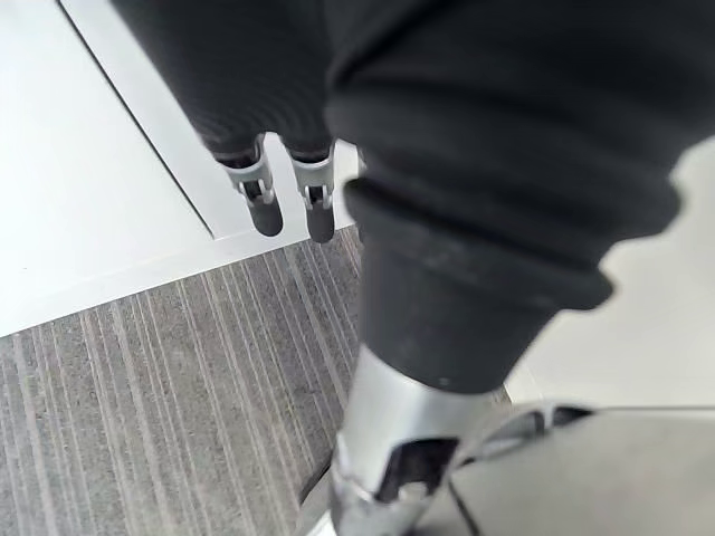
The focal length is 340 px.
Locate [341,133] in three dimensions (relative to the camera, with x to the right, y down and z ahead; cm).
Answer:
(-0.5, -2.6, 6.1)

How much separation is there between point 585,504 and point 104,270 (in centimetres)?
59.4

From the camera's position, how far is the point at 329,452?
1.783ft

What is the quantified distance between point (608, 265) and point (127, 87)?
452 mm

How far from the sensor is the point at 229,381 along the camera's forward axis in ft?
1.795

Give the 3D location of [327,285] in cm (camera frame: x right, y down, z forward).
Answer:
(-7.4, 1.6, 62.9)

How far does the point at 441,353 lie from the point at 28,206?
462 millimetres

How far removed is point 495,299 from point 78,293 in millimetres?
636

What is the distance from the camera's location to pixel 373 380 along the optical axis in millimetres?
72

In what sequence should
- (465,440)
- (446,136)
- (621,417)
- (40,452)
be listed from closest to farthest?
(446,136) → (465,440) → (621,417) → (40,452)

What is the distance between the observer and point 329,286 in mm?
629

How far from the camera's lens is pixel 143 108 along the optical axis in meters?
0.284

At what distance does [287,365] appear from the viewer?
57.0 centimetres

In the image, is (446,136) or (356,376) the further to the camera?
(356,376)

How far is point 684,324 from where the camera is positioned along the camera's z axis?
0.280 metres

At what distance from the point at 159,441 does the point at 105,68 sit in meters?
0.496

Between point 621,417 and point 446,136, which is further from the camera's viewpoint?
point 621,417

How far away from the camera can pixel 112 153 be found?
320 millimetres

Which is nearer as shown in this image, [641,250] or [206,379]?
[641,250]

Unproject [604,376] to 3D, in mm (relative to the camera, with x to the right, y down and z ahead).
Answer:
(276, 117, 392)

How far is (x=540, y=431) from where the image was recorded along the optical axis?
0.120 metres

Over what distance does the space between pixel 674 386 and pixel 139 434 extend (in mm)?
672

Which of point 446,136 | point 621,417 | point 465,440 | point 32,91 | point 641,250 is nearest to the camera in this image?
point 446,136
